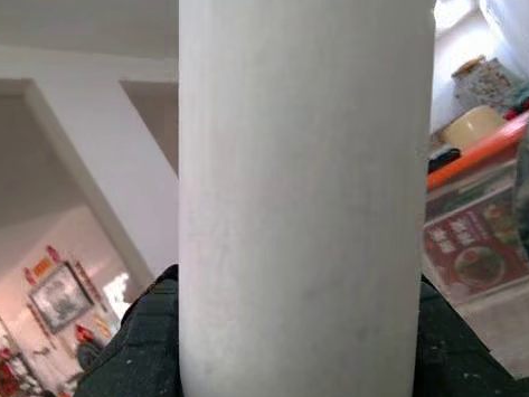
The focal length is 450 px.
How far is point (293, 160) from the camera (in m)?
0.054
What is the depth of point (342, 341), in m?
0.056
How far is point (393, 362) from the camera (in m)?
0.060
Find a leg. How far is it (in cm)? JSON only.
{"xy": [309, 233], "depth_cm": 5.5}
